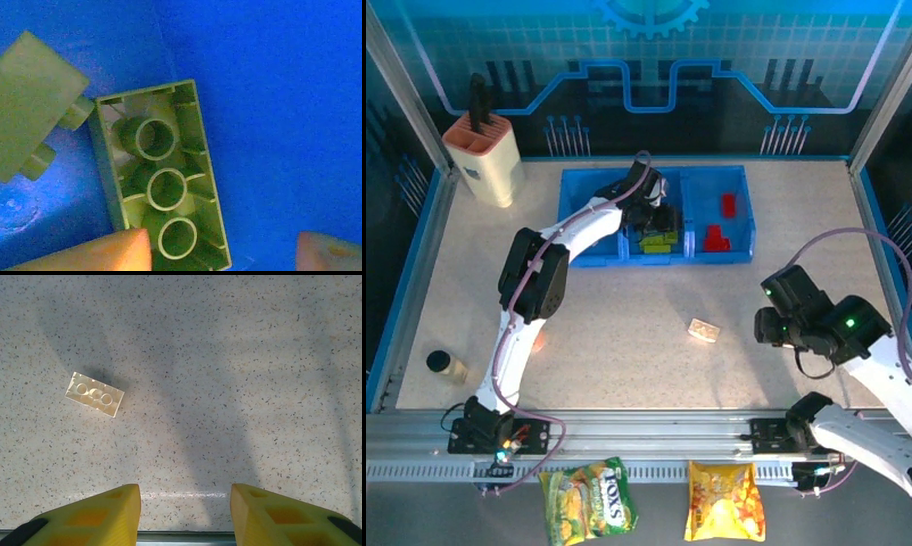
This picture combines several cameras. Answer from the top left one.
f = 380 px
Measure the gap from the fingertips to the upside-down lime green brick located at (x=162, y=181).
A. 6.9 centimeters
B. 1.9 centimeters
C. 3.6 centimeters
C. 3.6 centimeters

